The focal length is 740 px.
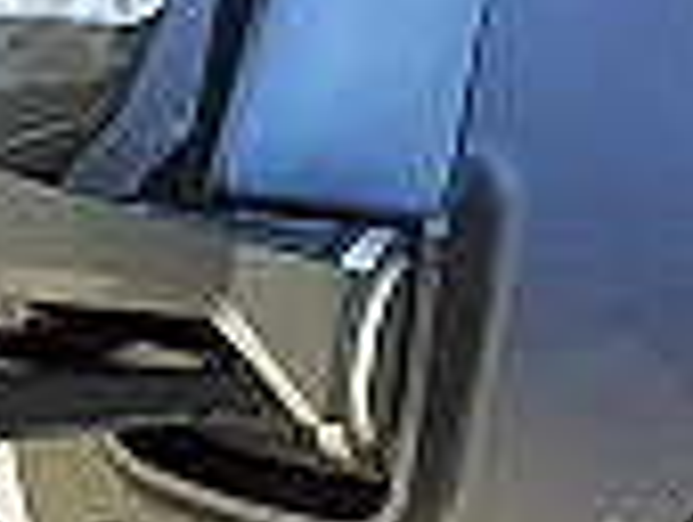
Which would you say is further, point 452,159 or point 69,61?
point 452,159

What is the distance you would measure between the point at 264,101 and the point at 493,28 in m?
0.168

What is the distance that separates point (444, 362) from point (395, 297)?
52 mm

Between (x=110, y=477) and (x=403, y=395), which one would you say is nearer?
(x=403, y=395)

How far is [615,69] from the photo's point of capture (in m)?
0.384

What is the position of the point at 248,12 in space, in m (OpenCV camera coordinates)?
(-0.069, -0.175, 0.524)

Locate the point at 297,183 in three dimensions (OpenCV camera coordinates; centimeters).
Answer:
(-3.1, -5.0, 47.6)

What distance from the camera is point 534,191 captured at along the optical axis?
0.392 meters

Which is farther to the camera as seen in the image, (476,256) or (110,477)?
(110,477)

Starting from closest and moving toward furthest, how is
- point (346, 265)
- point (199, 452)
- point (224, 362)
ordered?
point (224, 362)
point (346, 265)
point (199, 452)

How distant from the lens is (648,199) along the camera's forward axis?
0.372m

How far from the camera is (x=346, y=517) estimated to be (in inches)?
16.14

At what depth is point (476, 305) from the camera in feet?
1.301

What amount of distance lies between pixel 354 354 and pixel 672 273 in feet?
0.542

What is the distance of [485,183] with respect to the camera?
0.403 metres

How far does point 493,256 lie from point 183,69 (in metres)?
0.258

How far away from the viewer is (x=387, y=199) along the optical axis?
432 millimetres

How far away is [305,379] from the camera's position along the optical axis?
32.3cm

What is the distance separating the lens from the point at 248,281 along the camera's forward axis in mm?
286

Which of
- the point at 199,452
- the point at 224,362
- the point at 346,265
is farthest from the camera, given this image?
the point at 199,452

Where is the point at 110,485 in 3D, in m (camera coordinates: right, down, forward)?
(-0.166, 0.158, 0.518)

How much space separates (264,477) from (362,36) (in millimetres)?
284

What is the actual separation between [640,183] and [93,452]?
39.9 cm
